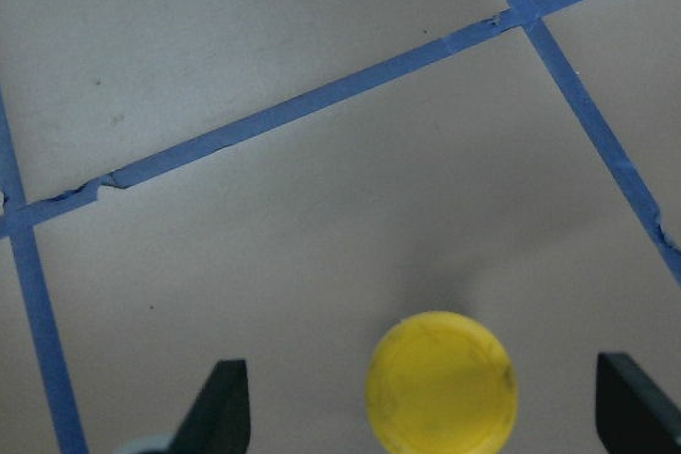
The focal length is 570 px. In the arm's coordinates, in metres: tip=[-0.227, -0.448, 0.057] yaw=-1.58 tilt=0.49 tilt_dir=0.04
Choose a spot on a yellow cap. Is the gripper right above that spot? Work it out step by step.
Yellow cap: pixel (441, 386)
Where the gripper would land: (418, 370)
Offset right in the image ≈ 0.005 m
Offset up in the image ≈ -0.004 m
Image right, in the arm's axes = (cos(yaw), sin(yaw)) = (cos(-1.58), sin(-1.58)) = (-0.009, -1.000)
Image up, in the arm's axes = (-sin(yaw), cos(yaw)) = (1.000, -0.009)
Move = offset right * image right + offset up * image up = 0.005 * (-0.009, -1.000) + (-0.004) * (1.000, -0.009) = (-0.004, -0.005) m
Goal = tip + move = (-0.227, -0.448) + (-0.004, -0.005) = (-0.231, -0.453) m
Length of the move = sqrt((-0.004)^2 + (-0.005)^2) = 0.006 m
Lined up (within 0.02 m)? 0.006 < 0.02, so yes
